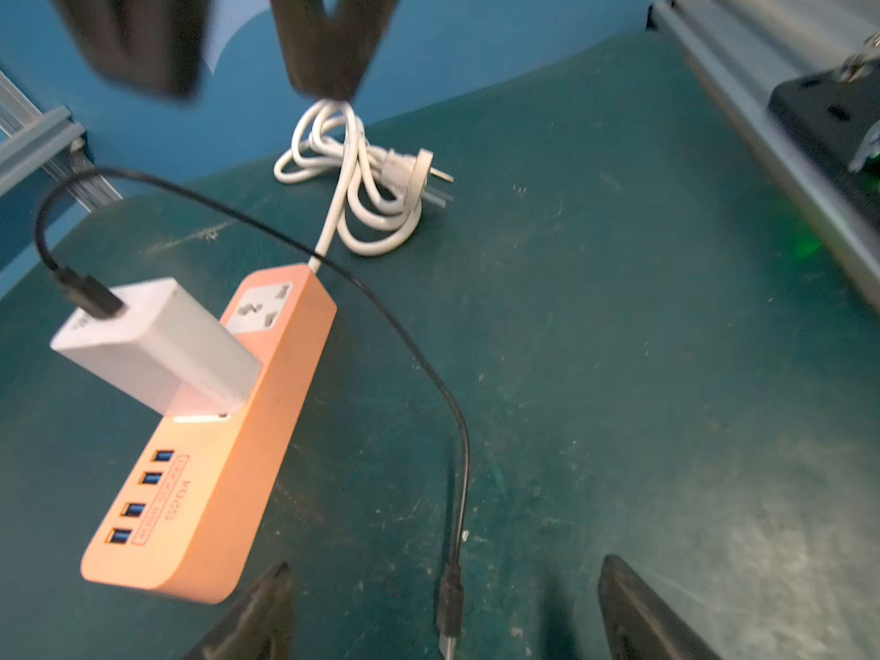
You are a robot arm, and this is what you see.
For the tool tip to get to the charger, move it 100 millimeters to the left, 31 millimeters up and 55 millimeters forward.
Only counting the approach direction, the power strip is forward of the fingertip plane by 55 millimeters.
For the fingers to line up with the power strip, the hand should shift 83 millimeters to the left.
